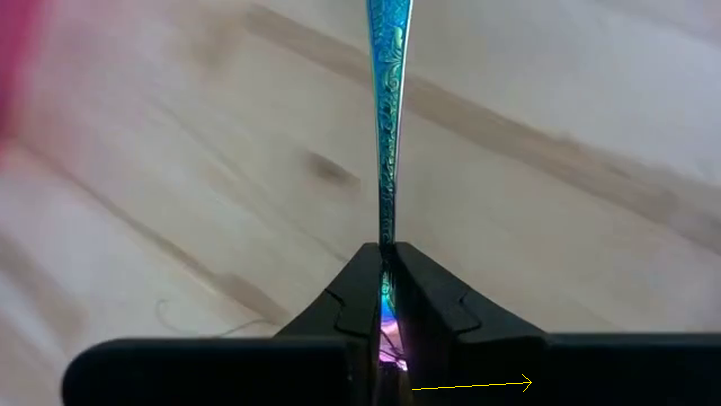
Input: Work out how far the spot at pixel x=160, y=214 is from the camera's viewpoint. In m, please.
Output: Approximately 0.178 metres.
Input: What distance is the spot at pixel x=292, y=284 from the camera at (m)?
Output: Approximately 0.157 metres.
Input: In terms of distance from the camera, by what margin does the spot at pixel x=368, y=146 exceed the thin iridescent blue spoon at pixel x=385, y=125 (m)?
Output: Approximately 0.048 metres.
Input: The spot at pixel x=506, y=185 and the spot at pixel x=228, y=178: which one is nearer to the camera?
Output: The spot at pixel x=506, y=185.
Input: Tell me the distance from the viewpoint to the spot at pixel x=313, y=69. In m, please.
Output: Approximately 0.152 metres.
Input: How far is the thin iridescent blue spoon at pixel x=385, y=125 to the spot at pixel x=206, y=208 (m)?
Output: Approximately 0.108 metres.
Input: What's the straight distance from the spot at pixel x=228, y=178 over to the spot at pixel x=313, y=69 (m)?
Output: Approximately 0.062 metres.
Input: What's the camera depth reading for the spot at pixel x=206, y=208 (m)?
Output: Approximately 0.169 metres.
